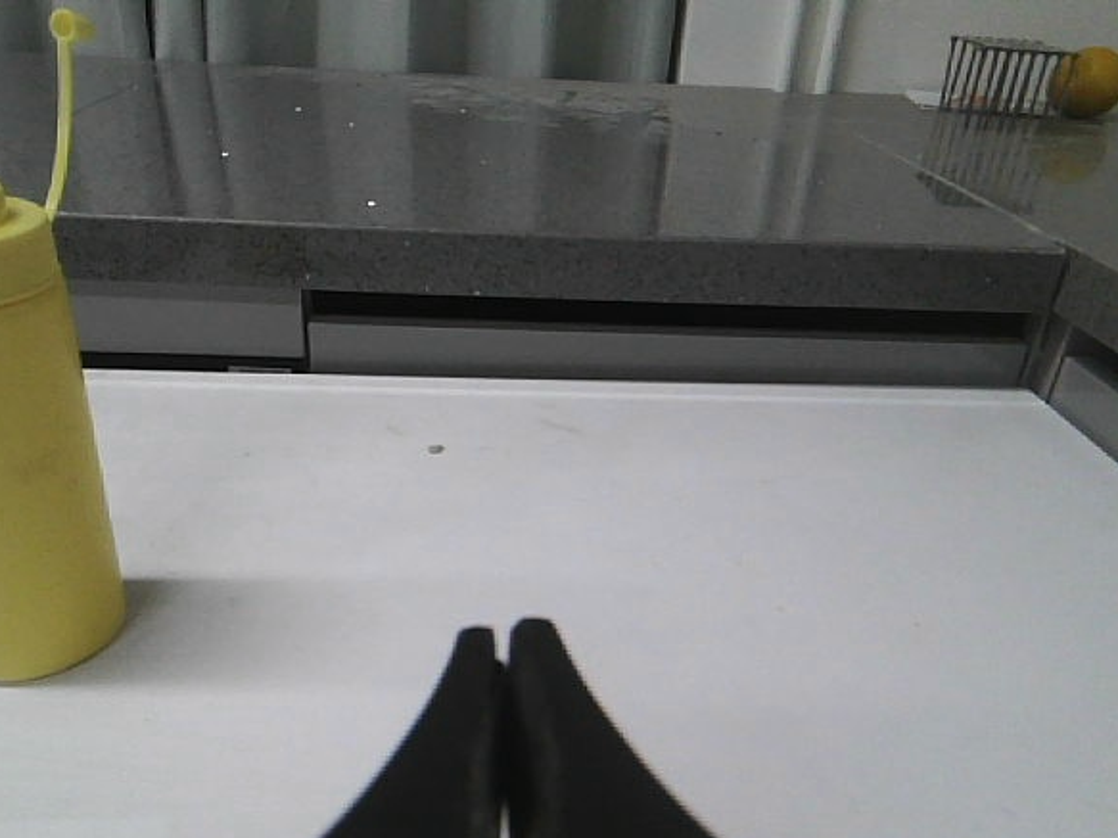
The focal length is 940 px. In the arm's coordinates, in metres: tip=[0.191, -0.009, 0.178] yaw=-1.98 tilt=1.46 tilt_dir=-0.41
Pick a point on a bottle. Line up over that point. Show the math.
Bottle: at (4, 422)
Spot straight below the gripper: below the image
Error right in the image ≈ -0.161 m
Error up in the image ≈ 0.180 m
Image right, in the arm's axes = (cos(yaw), sin(yaw)) = (cos(-1.98), sin(-1.98)) = (-0.398, -0.917)
Image up, in the arm's axes = (-sin(yaw), cos(yaw)) = (0.917, -0.398)
Move = error right × image right + error up × image up = -0.161 × (-0.398, -0.917) + 0.180 × (0.917, -0.398) = (0.229, 0.076) m
Target = tip + move = (0.191, -0.009) + (0.229, 0.076) = (0.420, 0.067) m
Distance to move = √(0.229² + 0.076²) = 0.241 m
Lined up to begin with (within 0.02 m)? 0.241 ≥ 0.02, so no
